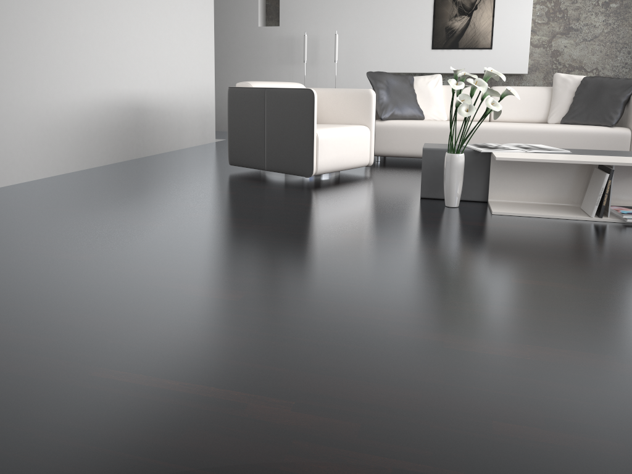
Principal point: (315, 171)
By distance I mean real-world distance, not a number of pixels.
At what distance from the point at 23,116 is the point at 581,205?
140 inches

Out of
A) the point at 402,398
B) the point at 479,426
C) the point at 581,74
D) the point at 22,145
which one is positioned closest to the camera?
the point at 479,426

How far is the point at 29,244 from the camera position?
7.50 ft

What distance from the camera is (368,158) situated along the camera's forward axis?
13.9 ft

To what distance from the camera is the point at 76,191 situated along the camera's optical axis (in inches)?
134

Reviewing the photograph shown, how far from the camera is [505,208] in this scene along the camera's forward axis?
119 inches

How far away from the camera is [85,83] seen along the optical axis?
4.21m

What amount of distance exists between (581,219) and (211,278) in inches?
79.0

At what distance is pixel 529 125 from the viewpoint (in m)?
4.60

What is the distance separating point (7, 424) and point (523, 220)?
245 cm

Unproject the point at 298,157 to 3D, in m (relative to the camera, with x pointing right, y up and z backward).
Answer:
(-0.12, 0.10, -3.80)

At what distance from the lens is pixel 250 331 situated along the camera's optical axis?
1.51 metres

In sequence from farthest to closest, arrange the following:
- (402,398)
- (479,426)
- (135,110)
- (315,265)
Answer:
(135,110) → (315,265) → (402,398) → (479,426)

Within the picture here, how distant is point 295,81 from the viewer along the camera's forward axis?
7.56 metres

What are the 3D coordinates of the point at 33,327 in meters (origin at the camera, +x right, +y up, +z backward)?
(-0.79, -0.43, -1.51)

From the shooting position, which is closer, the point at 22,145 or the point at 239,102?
the point at 22,145

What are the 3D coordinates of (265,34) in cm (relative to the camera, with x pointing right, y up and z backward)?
(-70, 191, -757)

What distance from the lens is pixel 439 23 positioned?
273 inches

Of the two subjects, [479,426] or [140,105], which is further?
[140,105]

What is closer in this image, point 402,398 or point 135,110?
point 402,398

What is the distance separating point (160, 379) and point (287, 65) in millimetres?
6596

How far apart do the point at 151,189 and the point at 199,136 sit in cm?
262

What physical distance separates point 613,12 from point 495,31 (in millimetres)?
1428
